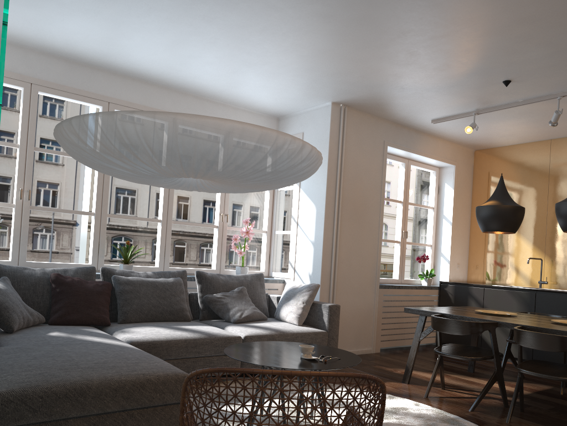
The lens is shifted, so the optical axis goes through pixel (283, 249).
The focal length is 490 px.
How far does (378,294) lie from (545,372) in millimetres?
2603

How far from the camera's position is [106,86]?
4.79 meters

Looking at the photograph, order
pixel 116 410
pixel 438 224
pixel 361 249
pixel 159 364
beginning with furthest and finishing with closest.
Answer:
pixel 438 224
pixel 361 249
pixel 159 364
pixel 116 410

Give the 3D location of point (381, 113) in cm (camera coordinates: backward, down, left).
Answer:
(-562, -156, -113)

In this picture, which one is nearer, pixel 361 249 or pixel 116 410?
pixel 116 410

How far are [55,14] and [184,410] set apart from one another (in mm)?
3431

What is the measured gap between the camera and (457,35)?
364cm

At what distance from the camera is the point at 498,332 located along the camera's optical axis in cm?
591

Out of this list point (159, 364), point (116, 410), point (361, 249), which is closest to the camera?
point (116, 410)

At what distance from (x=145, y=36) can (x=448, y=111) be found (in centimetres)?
327

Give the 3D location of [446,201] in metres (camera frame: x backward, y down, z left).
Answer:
(-6.85, -0.67, -2.28)

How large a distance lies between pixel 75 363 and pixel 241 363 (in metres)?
1.67

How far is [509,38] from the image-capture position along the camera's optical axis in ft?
11.9

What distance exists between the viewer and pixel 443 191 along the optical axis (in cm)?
690

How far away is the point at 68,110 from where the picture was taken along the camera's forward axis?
5397cm

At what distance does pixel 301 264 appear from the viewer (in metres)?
5.57

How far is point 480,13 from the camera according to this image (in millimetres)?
3301

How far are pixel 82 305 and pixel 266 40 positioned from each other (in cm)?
256

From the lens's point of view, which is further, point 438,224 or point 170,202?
point 438,224

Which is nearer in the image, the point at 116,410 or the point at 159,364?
the point at 116,410

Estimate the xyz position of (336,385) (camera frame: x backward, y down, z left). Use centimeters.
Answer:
(-417, 115, -45)

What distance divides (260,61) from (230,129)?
2.50m

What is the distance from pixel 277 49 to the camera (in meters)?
4.07
